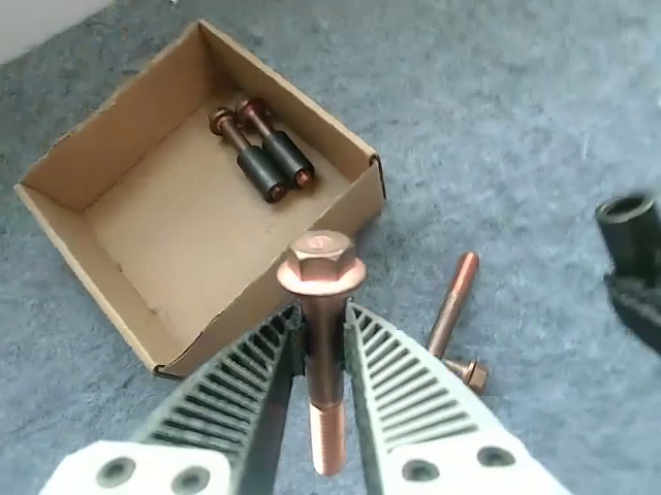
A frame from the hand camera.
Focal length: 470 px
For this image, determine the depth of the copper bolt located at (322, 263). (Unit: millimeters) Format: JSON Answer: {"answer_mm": 102}
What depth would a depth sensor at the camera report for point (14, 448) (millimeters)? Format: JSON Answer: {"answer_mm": 263}
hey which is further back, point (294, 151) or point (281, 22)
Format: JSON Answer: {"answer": "point (281, 22)"}
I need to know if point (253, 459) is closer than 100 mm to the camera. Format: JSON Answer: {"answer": true}
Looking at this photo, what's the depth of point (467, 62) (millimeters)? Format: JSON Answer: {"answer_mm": 303}
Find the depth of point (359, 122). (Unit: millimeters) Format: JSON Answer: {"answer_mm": 303}
